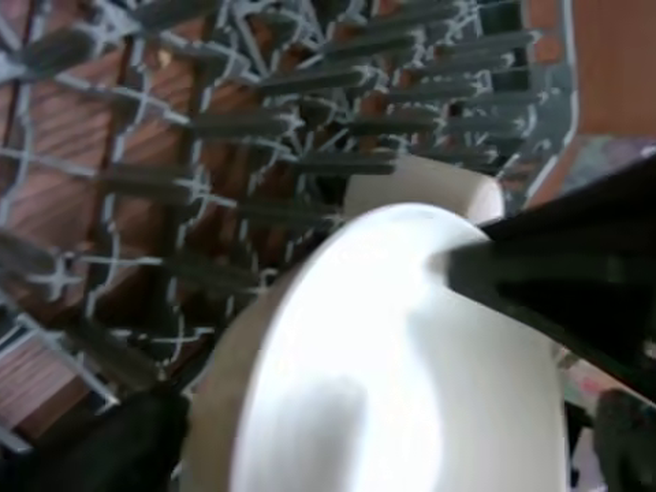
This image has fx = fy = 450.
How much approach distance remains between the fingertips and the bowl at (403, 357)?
about 48 millimetres
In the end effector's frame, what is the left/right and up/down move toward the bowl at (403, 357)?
5 millimetres to the right, 27 millimetres down
